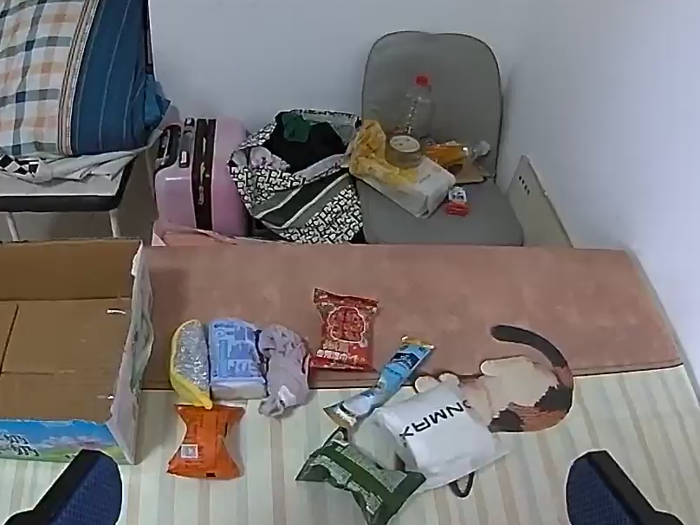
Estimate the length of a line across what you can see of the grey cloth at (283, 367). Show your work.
Real size ≈ 10.1 cm
Edges: (281, 327), (286, 411)
Size in pixels = √((286 − 281)² + (411 − 327)²) = 84 px
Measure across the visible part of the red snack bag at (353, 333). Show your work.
Real size ≈ 6.7 cm
Edges: (320, 332), (372, 334)
Size in pixels = √((372 − 320)² + (334 − 332)²) = 52 px
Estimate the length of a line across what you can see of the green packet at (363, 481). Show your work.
Real size ≈ 10.8 cm
Edges: (317, 448), (401, 507)
Size in pixels = √((401 − 317)² + (507 − 448)²) = 103 px
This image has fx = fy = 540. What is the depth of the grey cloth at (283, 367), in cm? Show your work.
Depth = focal length × real size ÷ size in pixels = 540 × 10.1 ÷ 84 = 64.9 cm
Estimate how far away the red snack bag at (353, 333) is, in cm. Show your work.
Depth = focal length × real size ÷ size in pixels = 540 × 6.7 ÷ 52 = 69.6 cm
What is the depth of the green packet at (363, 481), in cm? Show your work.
Depth = focal length × real size ÷ size in pixels = 540 × 10.8 ÷ 103 = 56.6 cm
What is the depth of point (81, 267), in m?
0.644
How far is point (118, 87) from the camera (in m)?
1.217
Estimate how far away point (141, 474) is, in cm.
54.5
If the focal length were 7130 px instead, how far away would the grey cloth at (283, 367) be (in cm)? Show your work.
Depth = focal length × real size ÷ size in pixels = 7130 × 10.1 ÷ 84 = 857.3 cm
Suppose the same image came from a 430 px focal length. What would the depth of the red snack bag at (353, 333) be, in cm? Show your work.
Depth = focal length × real size ÷ size in pixels = 430 × 6.7 ÷ 52 = 55.4 cm
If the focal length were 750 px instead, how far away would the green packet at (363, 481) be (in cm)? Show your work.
Depth = focal length × real size ÷ size in pixels = 750 × 10.8 ÷ 103 = 78.6 cm
